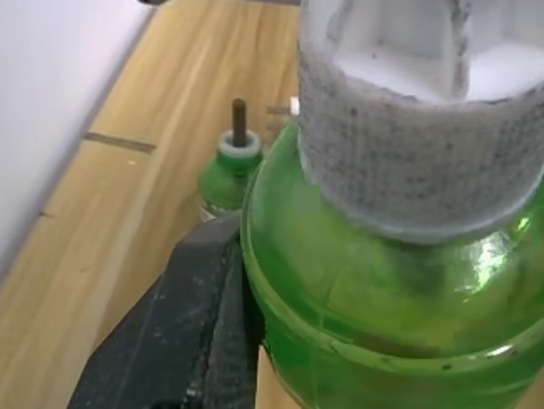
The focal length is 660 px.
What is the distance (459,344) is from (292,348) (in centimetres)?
1.8

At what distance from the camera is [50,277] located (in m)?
0.328

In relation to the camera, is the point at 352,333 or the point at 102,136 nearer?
the point at 352,333

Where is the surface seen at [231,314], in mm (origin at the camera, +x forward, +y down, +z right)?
(73, 12, -4)

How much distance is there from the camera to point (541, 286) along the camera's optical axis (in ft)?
0.218

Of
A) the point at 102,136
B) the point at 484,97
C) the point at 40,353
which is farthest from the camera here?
the point at 102,136

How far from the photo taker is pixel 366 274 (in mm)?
64

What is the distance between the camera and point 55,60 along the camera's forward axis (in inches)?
14.90

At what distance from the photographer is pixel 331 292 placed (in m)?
0.066

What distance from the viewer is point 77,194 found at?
0.375m

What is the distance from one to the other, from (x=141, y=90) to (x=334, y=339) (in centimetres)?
40.8

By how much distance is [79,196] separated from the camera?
374mm

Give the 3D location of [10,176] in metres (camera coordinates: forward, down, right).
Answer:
(0.341, -0.014, -0.129)

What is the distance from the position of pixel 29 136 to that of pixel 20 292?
85mm

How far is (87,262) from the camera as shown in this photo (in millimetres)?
334

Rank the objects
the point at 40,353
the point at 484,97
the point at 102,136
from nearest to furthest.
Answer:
1. the point at 484,97
2. the point at 40,353
3. the point at 102,136

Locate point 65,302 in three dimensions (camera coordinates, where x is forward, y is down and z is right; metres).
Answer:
(0.314, 0.045, -0.094)

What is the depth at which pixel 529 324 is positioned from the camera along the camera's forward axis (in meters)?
0.067

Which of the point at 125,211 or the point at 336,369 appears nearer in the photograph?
the point at 336,369

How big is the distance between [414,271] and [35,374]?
256mm

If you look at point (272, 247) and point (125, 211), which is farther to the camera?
point (125, 211)

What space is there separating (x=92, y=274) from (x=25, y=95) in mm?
100
